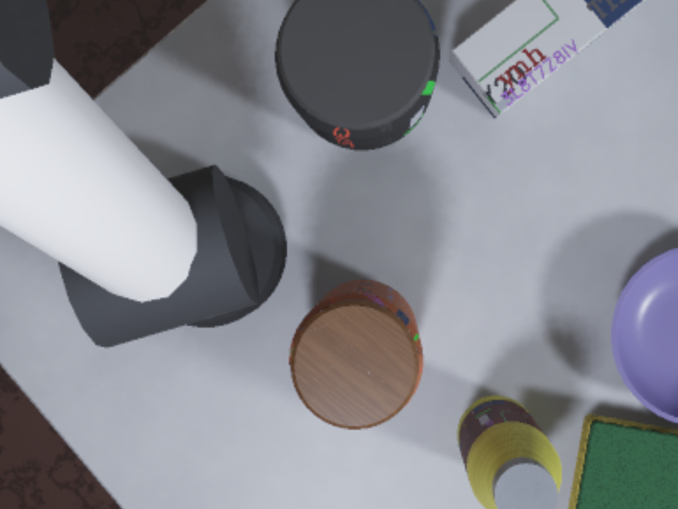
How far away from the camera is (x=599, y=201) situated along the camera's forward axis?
0.609 metres

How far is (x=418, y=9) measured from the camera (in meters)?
0.501

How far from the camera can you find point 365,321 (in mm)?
470

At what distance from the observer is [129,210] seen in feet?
1.205

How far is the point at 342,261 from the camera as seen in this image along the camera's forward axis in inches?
24.34

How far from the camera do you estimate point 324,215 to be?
2.028 ft

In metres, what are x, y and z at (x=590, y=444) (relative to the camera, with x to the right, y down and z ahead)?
(0.147, 0.111, 0.587)

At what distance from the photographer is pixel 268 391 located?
623 mm

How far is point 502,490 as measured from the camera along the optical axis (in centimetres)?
47.9

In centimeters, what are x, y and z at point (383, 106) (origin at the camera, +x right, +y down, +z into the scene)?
(2.2, -7.4, 50.3)

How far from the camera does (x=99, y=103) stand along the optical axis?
62.4 cm

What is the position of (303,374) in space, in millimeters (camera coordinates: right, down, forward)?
(-16, 56, 472)
